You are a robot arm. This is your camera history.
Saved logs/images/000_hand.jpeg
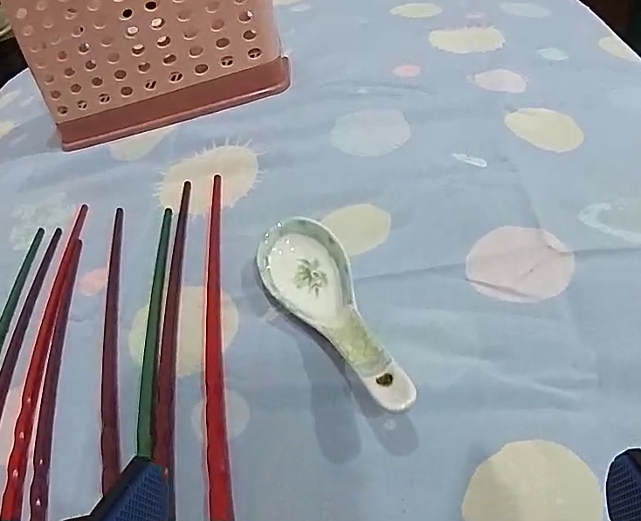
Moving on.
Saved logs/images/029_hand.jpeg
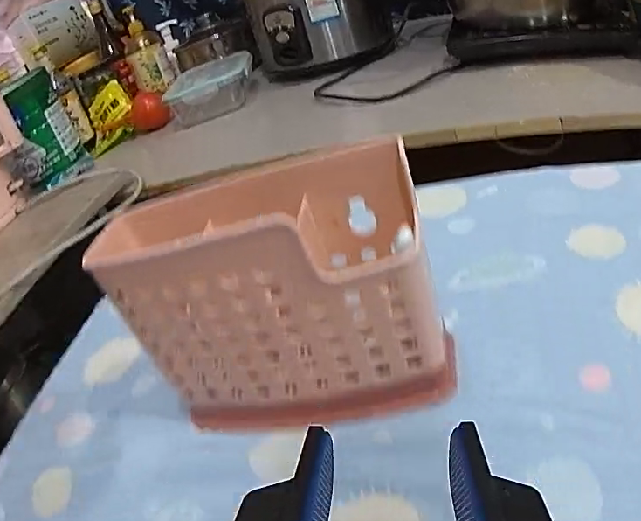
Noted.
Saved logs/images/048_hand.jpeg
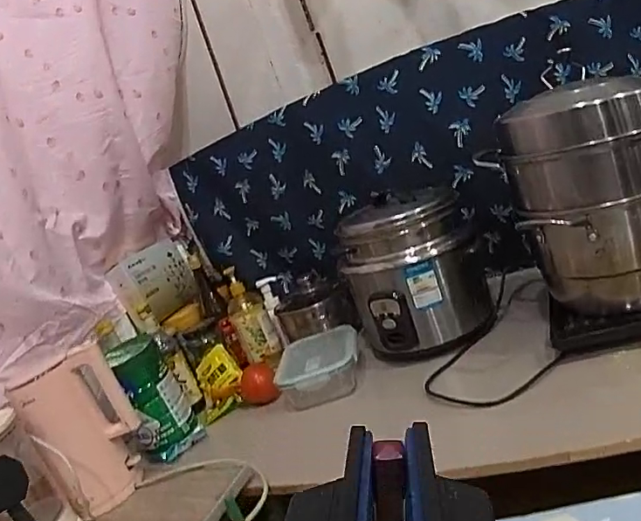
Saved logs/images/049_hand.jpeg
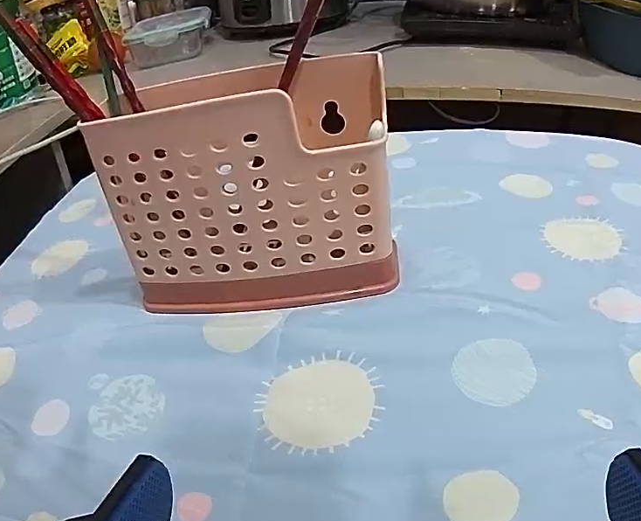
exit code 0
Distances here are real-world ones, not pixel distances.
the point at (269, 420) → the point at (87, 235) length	31.2 cm
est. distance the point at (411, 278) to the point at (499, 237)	8.4 cm
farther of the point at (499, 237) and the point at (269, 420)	the point at (499, 237)
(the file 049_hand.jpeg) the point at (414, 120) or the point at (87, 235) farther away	the point at (414, 120)
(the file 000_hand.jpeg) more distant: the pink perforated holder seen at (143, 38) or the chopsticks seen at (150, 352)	the pink perforated holder
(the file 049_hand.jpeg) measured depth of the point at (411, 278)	36.3 cm
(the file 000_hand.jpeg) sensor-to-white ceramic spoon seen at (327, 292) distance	23.1 cm
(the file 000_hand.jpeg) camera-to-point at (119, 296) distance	25.8 cm
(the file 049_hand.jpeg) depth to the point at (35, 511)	25.0 cm
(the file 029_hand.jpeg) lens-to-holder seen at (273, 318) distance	28.6 cm
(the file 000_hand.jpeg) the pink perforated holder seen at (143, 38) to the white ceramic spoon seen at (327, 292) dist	23.1 cm
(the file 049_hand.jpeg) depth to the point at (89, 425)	29.7 cm
